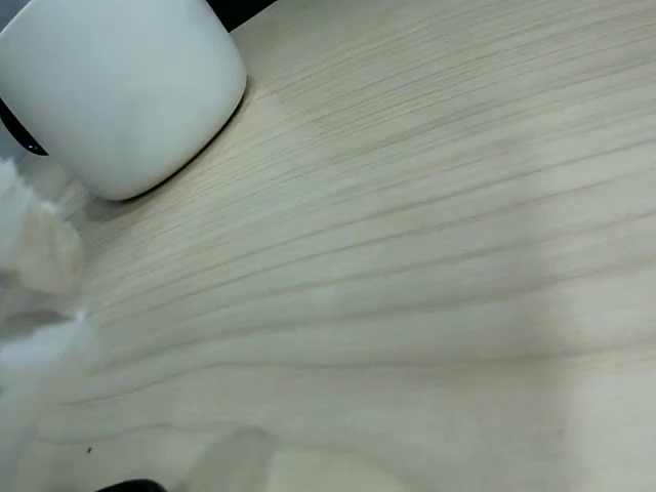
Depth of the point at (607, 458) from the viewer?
6.1 cm
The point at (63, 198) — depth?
25.0 cm
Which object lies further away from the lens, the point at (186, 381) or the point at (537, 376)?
The point at (186, 381)
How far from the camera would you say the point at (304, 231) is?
12.3 cm
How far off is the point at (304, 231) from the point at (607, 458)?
7.9 cm
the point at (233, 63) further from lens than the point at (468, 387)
Yes
